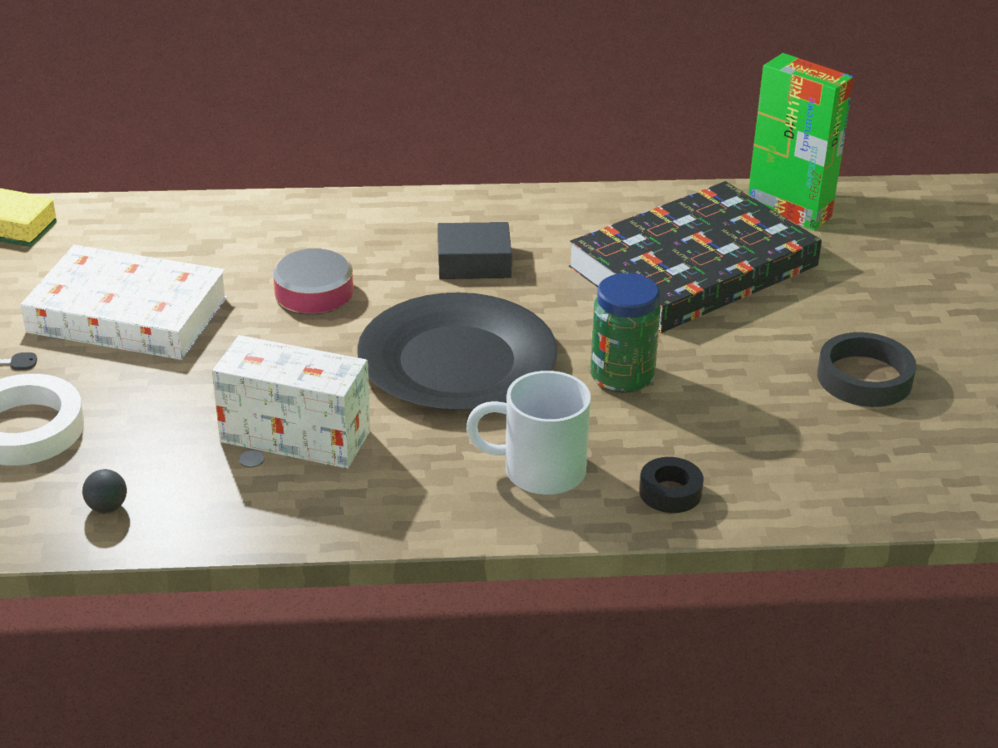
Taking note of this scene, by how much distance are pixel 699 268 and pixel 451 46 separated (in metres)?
2.113

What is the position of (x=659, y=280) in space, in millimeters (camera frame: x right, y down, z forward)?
(171, -100, 1757)

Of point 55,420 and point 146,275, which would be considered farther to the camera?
point 146,275

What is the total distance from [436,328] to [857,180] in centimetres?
60.0

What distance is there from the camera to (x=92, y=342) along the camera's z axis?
1706 millimetres

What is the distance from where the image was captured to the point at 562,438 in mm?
1488

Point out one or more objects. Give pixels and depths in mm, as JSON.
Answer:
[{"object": "ball", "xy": [104, 490], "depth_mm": 1471}]

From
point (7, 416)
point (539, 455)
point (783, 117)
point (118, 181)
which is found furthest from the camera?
point (118, 181)

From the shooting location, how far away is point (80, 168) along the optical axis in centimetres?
329.5

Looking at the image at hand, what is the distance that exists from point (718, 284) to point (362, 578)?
1.761 ft

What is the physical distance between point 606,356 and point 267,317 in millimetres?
376

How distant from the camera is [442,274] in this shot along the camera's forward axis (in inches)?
71.25

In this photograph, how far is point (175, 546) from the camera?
1.462m

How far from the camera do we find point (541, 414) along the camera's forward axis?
156.2 cm

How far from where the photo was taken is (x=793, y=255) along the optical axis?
1.810 m

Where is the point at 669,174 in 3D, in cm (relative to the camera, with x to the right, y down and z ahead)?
(34.3, -40.1, 331.0)

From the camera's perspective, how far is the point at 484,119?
3486 mm
